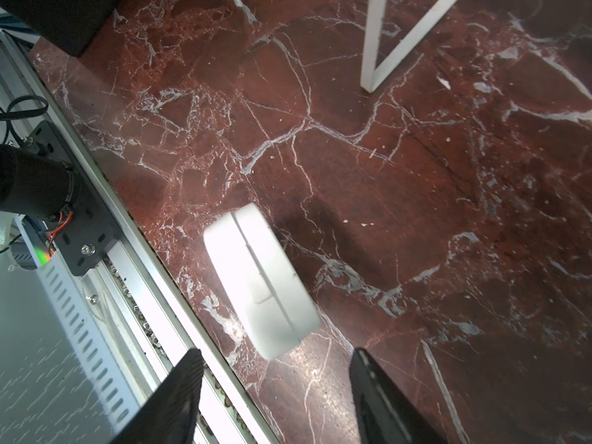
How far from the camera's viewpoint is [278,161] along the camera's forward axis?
0.793 ft

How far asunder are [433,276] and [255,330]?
14.8cm

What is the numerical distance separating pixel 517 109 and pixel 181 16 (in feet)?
1.159

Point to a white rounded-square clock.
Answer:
(259,281)

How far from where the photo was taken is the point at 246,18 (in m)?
0.269

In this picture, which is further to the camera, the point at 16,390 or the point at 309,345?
the point at 16,390

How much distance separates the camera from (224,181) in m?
0.250

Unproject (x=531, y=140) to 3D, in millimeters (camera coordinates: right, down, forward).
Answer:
(178, -58, 206)

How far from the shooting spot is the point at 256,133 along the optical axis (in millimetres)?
250

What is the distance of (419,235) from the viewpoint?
0.694ft

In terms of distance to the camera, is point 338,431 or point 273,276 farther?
point 338,431

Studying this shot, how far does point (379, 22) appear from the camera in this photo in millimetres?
161

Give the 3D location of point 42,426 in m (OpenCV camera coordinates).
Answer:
(-0.272, 0.205, 0.246)

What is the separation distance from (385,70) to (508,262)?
0.578 feet

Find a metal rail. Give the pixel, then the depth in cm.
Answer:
(141, 245), 25.8 cm

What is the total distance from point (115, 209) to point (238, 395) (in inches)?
8.92

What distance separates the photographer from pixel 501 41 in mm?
219

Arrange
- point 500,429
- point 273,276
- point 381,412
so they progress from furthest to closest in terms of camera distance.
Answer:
point 500,429
point 273,276
point 381,412

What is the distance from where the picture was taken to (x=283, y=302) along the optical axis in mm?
136
